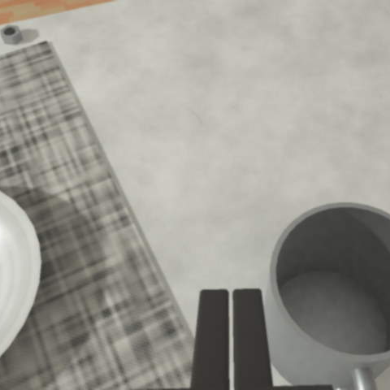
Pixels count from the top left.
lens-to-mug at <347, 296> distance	13 inches
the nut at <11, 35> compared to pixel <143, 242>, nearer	pixel <143, 242>
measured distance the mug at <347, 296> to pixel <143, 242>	6 inches
